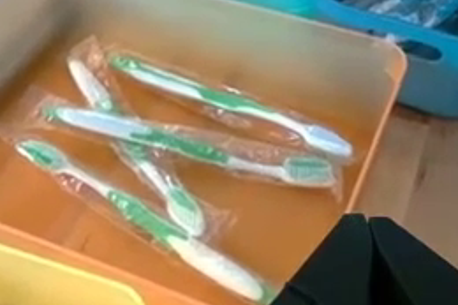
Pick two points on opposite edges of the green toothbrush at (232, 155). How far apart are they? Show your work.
True span ≈ 18.8 cm
Edges: (45, 115), (335, 177)
Span in pixels = √((335 − 45)² + (177 − 115)²) = 297 px
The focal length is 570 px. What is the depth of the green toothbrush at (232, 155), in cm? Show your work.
Distance from the camera = focal length × true span / span in pixels = 570 × 18.8 / 297 = 36.1 cm
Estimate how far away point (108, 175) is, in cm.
34.2
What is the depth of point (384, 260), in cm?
8.5
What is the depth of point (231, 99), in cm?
36.7
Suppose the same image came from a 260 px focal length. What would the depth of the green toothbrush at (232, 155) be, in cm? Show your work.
Distance from the camera = focal length × true span / span in pixels = 260 × 18.8 / 297 = 16.5 cm
